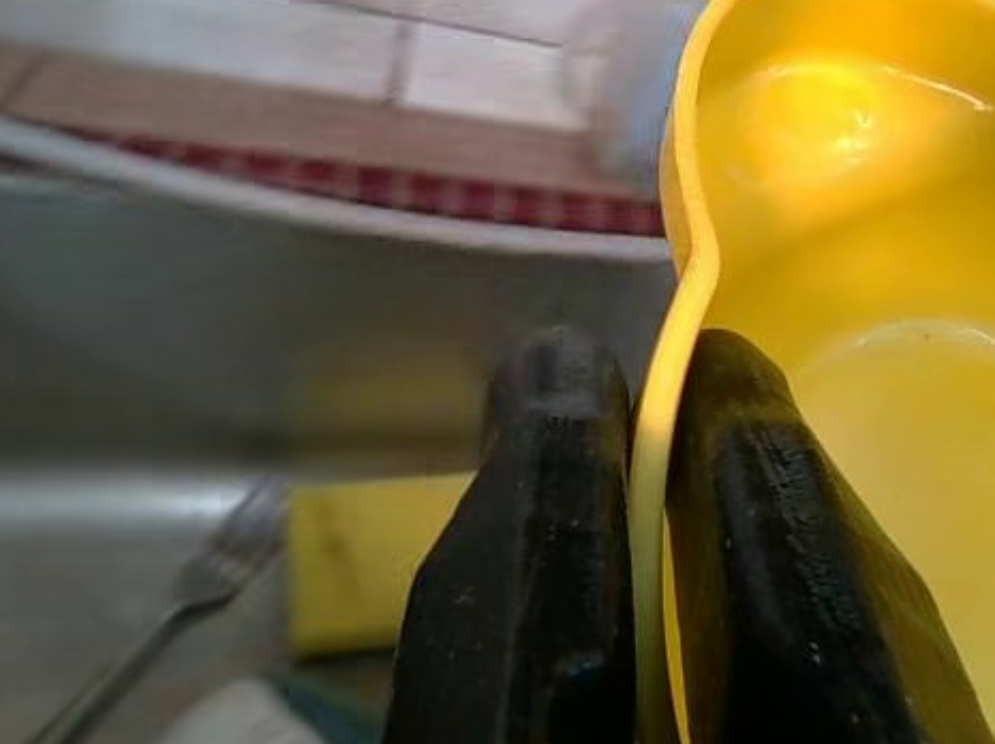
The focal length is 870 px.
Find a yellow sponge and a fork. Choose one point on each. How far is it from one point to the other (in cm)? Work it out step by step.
Yellow sponge: at (360, 537), depth: about 34.1 cm
Fork: at (242, 546), depth: about 34.3 cm
Difference across the image: about 4.8 cm
Depth difference = 34.3 - 34.1 = 0.2 cm
Straight-line distance = sqrt(difference across the image^2 + depth difference^2) = sqrt(4.8^2 + 0.2^2) = 4.8 cm
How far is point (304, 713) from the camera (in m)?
0.241
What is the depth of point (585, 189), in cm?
35.3
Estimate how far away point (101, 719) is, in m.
0.289
